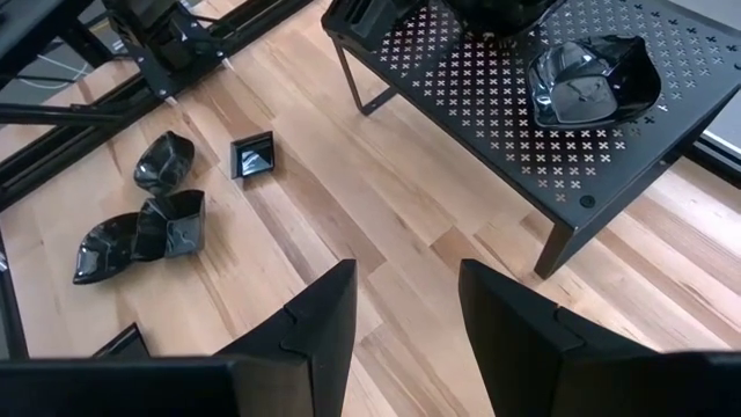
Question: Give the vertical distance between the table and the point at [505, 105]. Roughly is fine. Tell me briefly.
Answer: The point at [505, 105] is 14 centimeters above the table.

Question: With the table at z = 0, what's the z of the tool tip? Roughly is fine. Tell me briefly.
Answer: The fingertips are 29 centimeters off the table.

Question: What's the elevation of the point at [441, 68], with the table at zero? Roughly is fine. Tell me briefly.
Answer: The point at [441, 68] is 14 centimeters above the table.

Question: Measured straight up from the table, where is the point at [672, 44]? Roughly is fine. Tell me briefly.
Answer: The point at [672, 44] is 14 centimeters above the table.

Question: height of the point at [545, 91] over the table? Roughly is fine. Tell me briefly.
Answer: Measured up from the table, the point at [545, 91] is at 17 centimeters.

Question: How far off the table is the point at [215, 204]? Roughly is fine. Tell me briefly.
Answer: Relative to the table, the height of the point at [215, 204] is 0 centimeters.

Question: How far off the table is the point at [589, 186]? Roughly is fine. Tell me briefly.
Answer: The point at [589, 186] is 14 centimeters above the table.

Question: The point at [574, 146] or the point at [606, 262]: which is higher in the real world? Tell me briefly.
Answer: The one that's higher is the point at [574, 146].

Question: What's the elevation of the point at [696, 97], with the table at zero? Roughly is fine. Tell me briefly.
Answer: Measured up from the table, the point at [696, 97] is at 14 centimeters.

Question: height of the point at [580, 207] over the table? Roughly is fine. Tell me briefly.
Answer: Measured up from the table, the point at [580, 207] is at 14 centimeters.

